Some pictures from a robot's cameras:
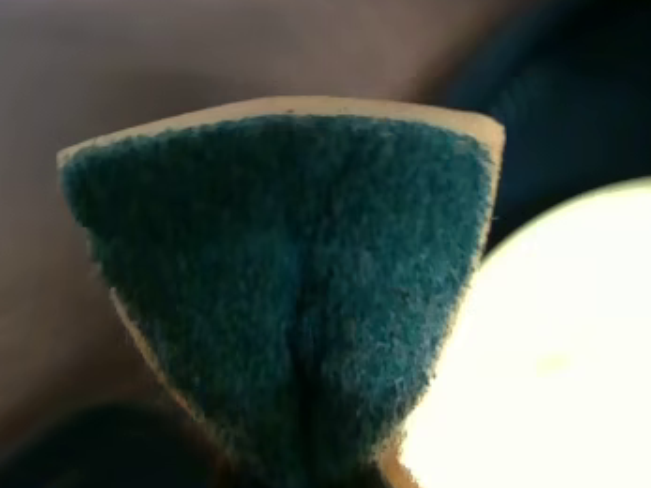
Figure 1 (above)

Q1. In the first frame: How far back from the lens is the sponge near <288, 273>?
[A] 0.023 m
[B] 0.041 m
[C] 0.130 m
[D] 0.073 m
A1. [D]

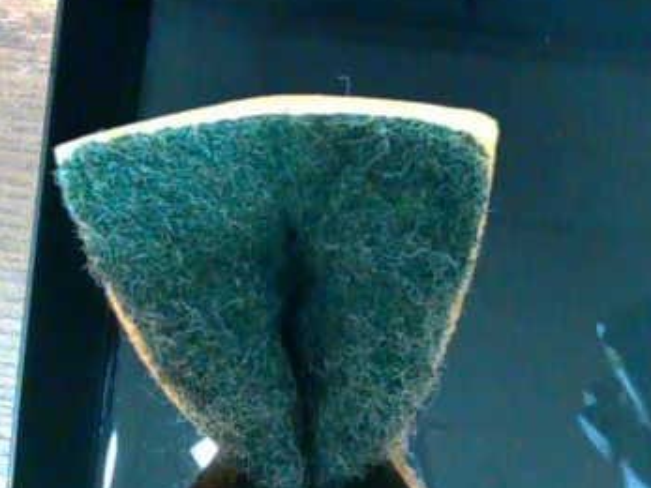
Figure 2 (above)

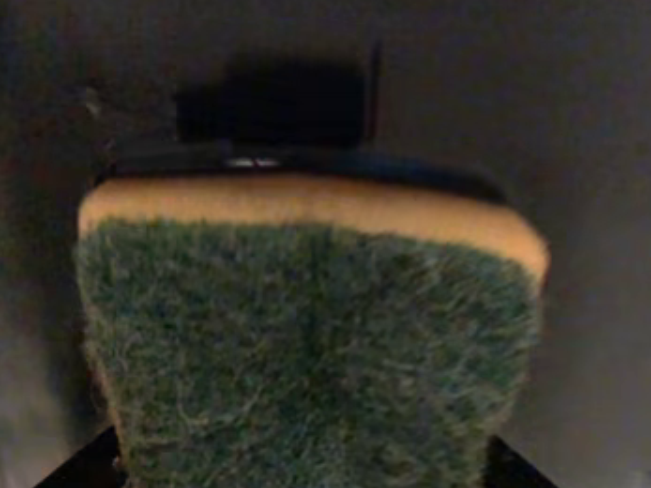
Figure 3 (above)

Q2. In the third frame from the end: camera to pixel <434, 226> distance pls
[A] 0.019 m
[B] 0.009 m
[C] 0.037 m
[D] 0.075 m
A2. [D]

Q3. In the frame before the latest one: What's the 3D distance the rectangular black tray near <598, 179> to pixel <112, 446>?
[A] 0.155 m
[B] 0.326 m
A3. [A]

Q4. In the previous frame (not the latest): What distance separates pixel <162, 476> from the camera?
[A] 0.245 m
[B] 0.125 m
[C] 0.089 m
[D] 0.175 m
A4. [D]

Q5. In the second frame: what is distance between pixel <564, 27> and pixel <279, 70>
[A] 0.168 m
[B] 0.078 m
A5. [B]

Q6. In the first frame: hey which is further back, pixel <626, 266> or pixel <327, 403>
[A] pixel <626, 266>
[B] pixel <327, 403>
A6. [A]

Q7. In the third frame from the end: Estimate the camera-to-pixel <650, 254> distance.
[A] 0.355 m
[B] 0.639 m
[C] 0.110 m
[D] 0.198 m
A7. [D]

